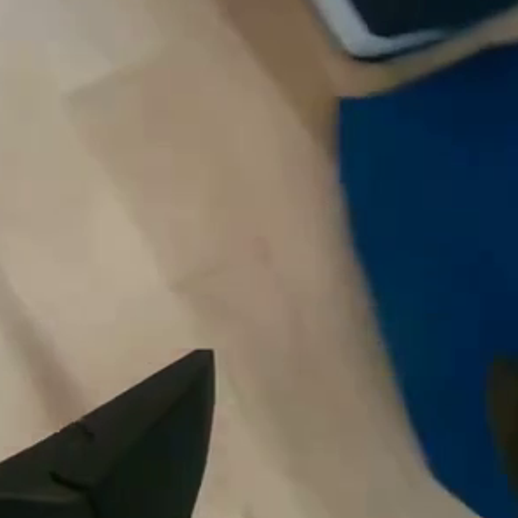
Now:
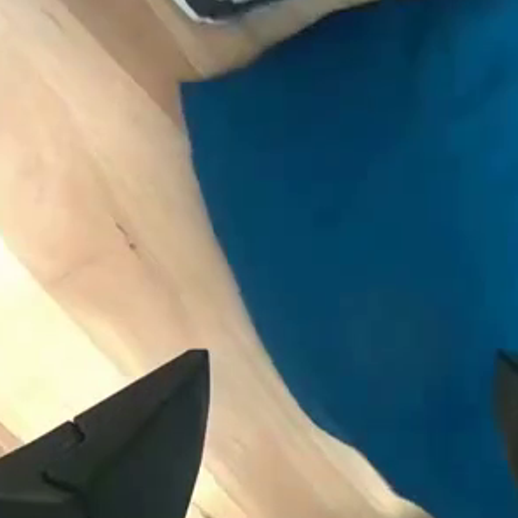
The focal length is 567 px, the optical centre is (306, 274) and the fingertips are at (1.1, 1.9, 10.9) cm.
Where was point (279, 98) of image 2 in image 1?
[434, 116]
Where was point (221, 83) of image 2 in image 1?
[378, 100]
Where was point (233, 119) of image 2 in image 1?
[384, 134]
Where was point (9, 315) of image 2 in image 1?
[132, 310]
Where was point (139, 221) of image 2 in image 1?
[275, 233]
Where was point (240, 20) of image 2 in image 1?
[386, 63]
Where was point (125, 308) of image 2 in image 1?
[247, 316]
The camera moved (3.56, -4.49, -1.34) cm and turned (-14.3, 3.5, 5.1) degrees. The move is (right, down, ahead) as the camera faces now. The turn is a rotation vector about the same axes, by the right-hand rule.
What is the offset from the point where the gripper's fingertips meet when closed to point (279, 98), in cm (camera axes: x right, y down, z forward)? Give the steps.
Match in image 1: (434, 116)
Lens distortion: small
With the camera's turn undone = (434, 116) rotated by (14.3, -3.5, -5.1) degrees = (388, -59)
Shift in y = -59 - 98 = -157 px
Pixels from centre = -59 - 274 = -333 px
Depth = (focal length * move down - pixels from centre * move ahead) / shift = (567 * (-4.49) - (-333) * (-1.34)) / (-157) = (-2545.83 - 446.22) / (-157) = -2992.05 / (-157) = 19.1 cm
Right of the camera = (x - centre x) * depth / focal length = (279 - 306) * 19.1 / 567 = -0.9 cm
Down from the camera = (y - centre y) * depth / focal length = (98 - 274) * 19.1 / 567 = -5.9 cm
Offset = (right, down, depth) - fingertips = (-0.9, -5.9, 19.1) - (1.1, 1.9, 10.9) = (-2.0, -7.8, 8.2) cm
Would closing now pinch that exact spot? no
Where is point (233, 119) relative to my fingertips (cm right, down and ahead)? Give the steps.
Match in image 1: (384, 134)
Lens distortion: small
With the camera's turn undone = (384, 134) rotated by (14.3, -3.5, -5.1) degrees = (334, -34)
Shift in y = -34 - 119 = -153 px
Pixels from centre = -34 - 274 = -308 px
Depth = (focal length * move down - pixels from centre * move ahead) / shift = (567 * (-4.49) - (-308) * (-1.34)) / (-153) = (-2545.83 - 412.72) / (-153) = -2958.55 / (-153) = 19.3 cm
Right of the camera = (x - centre x) * depth / focal length = (233 - 306) * 19.3 / 567 = -2.5 cm
Down from the camera = (y - centre y) * depth / focal length = (119 - 274) * 19.3 / 567 = -5.3 cm
Offset = (right, down, depth) - fingertips = (-2.5, -5.3, 19.3) - (1.1, 1.9, 10.9) = (-3.6, -7.2, 8.4) cm
Would closing now pinch that exact spot? no
